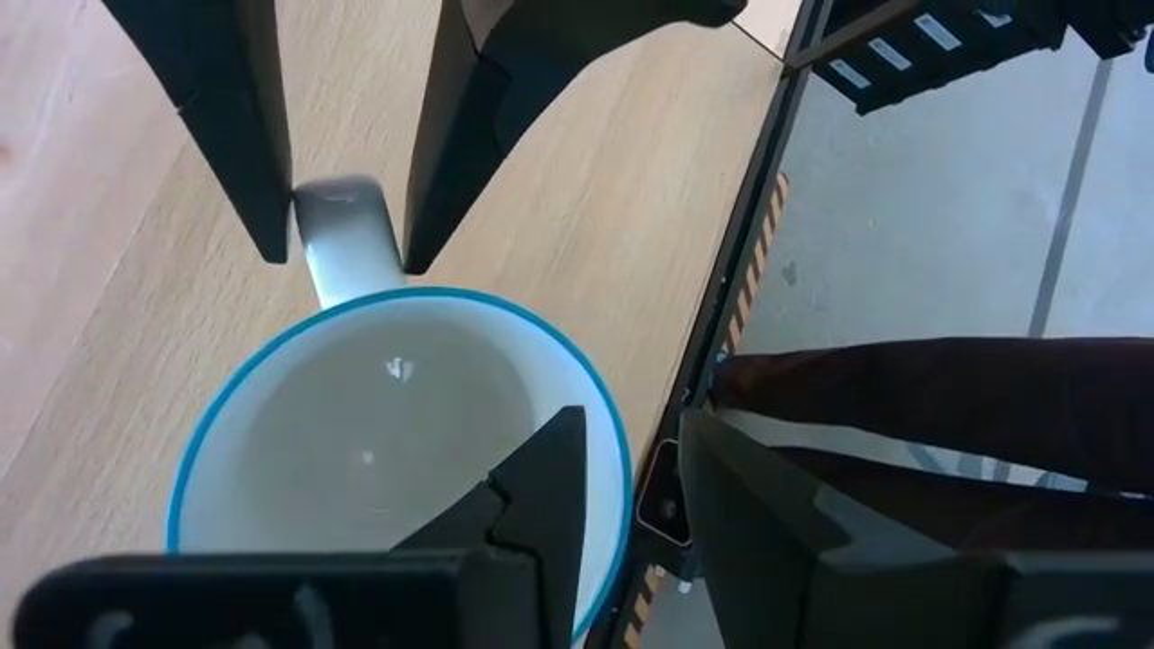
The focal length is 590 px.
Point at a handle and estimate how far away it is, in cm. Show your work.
Location: (338, 204)
Opposite edges: (305, 248), (390, 225)
Size in pixels = √((390 - 305)² + (248 - 225)²) = 88 px
Physical size ≈ 1.7 cm
Distance from the camera = focal length × physical size / size in pixels = 590 × 1.7 / 88 = 11.4 cm
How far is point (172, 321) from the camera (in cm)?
18.4
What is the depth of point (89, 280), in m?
0.209
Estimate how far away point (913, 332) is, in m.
1.485
